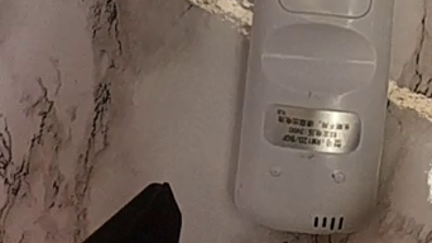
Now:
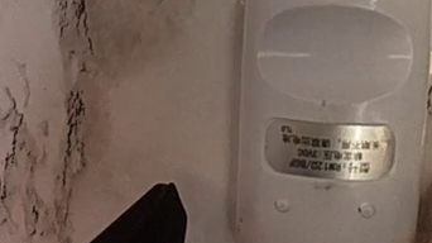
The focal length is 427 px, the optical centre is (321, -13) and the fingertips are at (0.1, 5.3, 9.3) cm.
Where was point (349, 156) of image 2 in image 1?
[327, 134]
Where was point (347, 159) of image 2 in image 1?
[325, 136]
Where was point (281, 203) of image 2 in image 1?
[274, 169]
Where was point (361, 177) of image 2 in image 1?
[335, 151]
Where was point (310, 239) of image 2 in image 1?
[295, 199]
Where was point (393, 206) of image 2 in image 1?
[358, 175]
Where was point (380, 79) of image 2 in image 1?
[352, 78]
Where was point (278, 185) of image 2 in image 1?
[273, 155]
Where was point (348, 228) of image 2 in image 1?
[324, 190]
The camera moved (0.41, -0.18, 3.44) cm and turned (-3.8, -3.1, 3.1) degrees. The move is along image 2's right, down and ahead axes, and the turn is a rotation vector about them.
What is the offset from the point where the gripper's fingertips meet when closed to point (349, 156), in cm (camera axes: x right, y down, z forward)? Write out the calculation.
Match in image 1: (327, 134)
Lens distortion: noticeable, but triangulation still works here
With the camera's turn undone = (327, 134) rotated by (3.8, 3.1, -3.1) degrees = (357, 102)
Disparity in y = 102 - 156 = -54 px
Pixels from centre = 102 - (-13) = 115 px
Depth = (focal length * move down - pixels from centre * move ahead) / disparity = (427 * (-0.18) - 115 * 3.44) / (-54) = (-76.86 - 395.6) / (-54) = -472.46 / (-54) = 8.7 cm
Right of the camera ~ 0.6 cm
Down from the camera ~ 3.7 cm
Offset = (right, down, depth) - fingertips = (0.6, 3.7, 8.7) - (0.1, 5.3, 9.3) = (0.5, -1.6, -0.6) cm
Between the fingers? maybe
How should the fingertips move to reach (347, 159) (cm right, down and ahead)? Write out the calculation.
Match in image 1: (325, 136)
Lens distortion: noticeable, but triangulation still works here
With the camera's turn undone = (325, 136) rotated by (3.8, 3.1, -3.1) degrees = (355, 104)
Disparity in y = 104 - 159 = -55 px
Pixels from centre = 104 - (-13) = 117 px
Depth = (focal length * move down - pixels from centre * move ahead) / disparity = (427 * (-0.18) - 117 * 3.44) / (-55) = (-76.86 - 402.48) / (-55) = -479.34 / (-55) = 8.7 cm
Right of the camera ~ 0.6 cm
Down from the camera ~ 3.7 cm
Offset = (right, down, depth) - fingertips = (0.6, 3.7, 8.7) - (0.1, 5.3, 9.3) = (0.5, -1.6, -0.6) cm
Between the fingers? maybe
